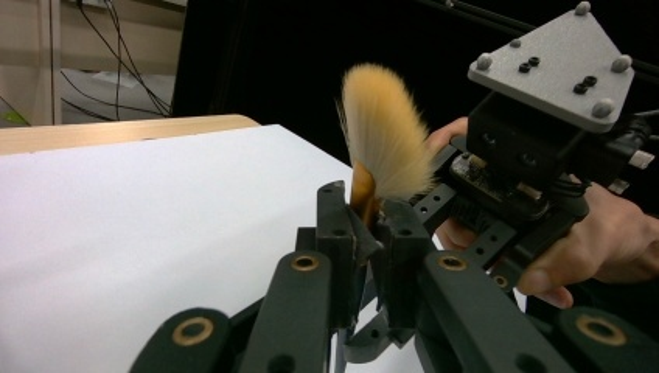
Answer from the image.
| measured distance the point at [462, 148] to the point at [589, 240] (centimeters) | 7.4 |
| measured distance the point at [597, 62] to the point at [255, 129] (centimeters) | 53.6 |
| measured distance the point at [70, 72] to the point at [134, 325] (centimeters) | 236.7 |
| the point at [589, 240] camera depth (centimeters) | 15.9 |
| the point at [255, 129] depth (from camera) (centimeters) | 60.9 |
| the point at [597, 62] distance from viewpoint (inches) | 5.2 |
